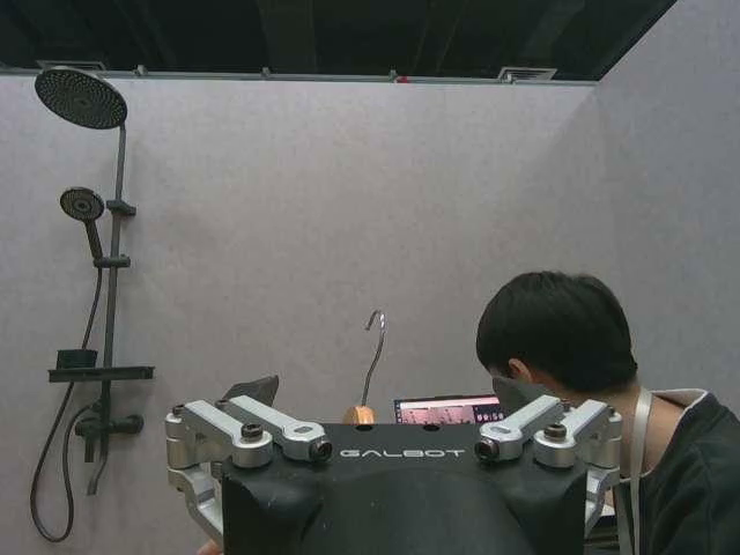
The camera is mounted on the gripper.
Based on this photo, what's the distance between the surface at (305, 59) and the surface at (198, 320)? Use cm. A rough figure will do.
About 190 cm.

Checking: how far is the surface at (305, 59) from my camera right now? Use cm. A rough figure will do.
246 cm.

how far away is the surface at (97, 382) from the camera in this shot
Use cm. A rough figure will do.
About 123 cm.

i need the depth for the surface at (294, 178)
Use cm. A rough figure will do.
The surface at (294, 178) sits about 142 cm away.

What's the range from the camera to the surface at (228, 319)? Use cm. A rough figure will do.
The camera is 131 cm from the surface at (228, 319).

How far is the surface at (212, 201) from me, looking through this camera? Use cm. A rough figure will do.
It's about 138 cm away.

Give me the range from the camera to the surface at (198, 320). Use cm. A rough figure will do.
That's 130 cm.

